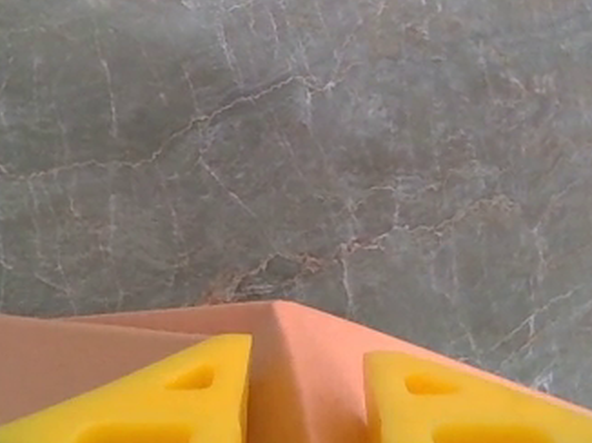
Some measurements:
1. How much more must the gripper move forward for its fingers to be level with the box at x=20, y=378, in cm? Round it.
~3 centimetres
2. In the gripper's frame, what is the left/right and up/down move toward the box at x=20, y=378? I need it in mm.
left: 53 millimetres / down: 28 millimetres
